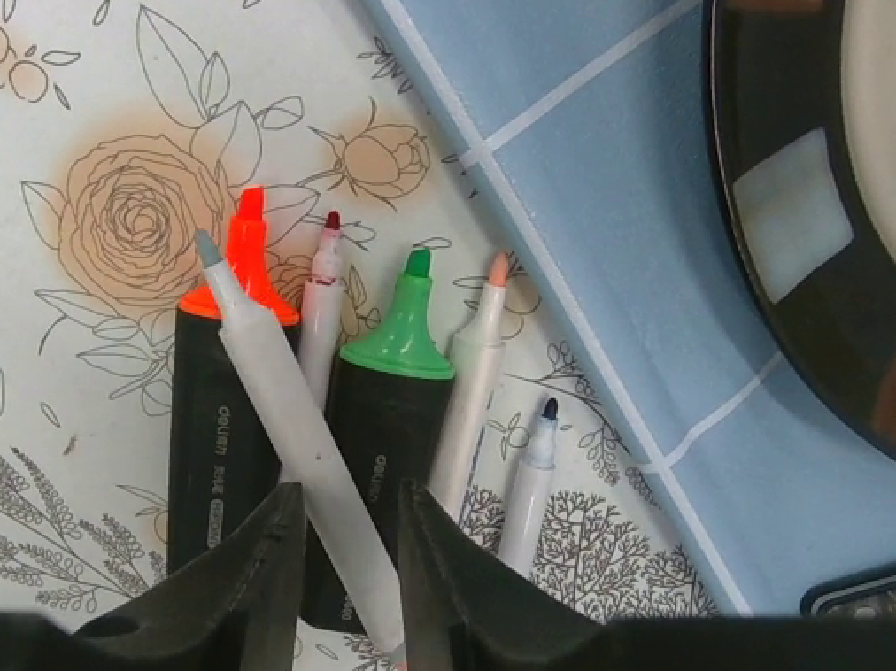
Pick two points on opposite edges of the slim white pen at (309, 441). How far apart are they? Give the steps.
Real size ≈ 1.2 cm
Edge pixels: (280, 456), (329, 432)
Apparent size = √((329 − 280)² + (456 − 432)²) = 55 px
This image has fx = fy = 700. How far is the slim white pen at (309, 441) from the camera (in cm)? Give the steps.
Depth = focal length × real size ÷ apparent size = 700 × 1.2 ÷ 55 = 15.3 cm
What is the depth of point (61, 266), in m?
0.161
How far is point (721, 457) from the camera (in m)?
0.167
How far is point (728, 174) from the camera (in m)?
0.130
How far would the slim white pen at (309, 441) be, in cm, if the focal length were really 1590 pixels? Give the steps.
Depth = focal length × real size ÷ apparent size = 1590 × 1.2 ÷ 55 = 34.7 cm
